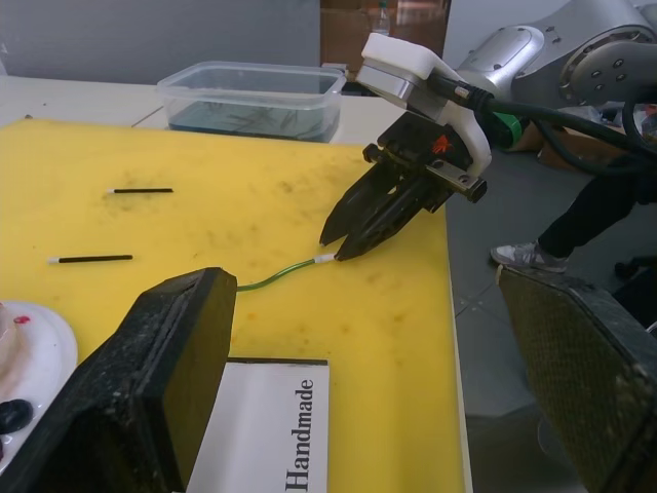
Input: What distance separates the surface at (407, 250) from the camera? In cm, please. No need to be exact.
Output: I'd say 28 cm.
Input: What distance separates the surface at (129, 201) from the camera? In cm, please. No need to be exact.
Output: I'd say 32 cm.
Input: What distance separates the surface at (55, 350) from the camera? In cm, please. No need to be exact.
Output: I'd say 19 cm.
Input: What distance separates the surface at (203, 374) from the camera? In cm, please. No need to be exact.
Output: I'd say 7 cm.
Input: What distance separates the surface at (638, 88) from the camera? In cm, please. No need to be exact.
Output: I'd say 24 cm.
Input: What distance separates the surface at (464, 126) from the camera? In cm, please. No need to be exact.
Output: I'd say 25 cm.
